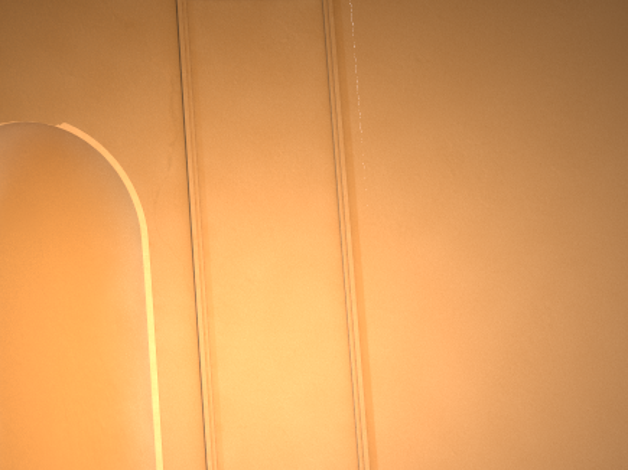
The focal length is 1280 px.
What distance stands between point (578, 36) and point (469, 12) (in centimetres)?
49

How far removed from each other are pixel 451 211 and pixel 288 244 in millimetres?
737

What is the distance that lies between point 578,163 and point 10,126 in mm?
2448

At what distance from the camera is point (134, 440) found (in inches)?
215

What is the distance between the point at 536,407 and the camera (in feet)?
18.1

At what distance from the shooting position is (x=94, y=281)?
5717 millimetres

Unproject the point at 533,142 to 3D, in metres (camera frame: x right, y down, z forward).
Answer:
(0.96, -0.40, 5.77)

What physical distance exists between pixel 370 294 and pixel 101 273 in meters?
1.20

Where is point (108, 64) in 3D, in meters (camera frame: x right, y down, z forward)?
(-0.90, -0.74, 5.65)

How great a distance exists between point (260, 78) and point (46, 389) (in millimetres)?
1690

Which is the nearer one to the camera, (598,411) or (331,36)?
(598,411)

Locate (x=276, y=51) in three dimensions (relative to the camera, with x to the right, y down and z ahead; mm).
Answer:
(-173, -819, 5875)

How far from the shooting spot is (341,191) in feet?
18.9

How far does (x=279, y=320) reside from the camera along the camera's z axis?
559cm

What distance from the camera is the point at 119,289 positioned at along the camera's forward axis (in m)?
5.64

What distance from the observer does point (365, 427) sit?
5.51 metres

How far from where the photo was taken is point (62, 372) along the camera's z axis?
5.66 m

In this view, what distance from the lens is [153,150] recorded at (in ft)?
18.5

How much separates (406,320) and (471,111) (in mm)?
982

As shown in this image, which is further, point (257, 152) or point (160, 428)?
point (257, 152)
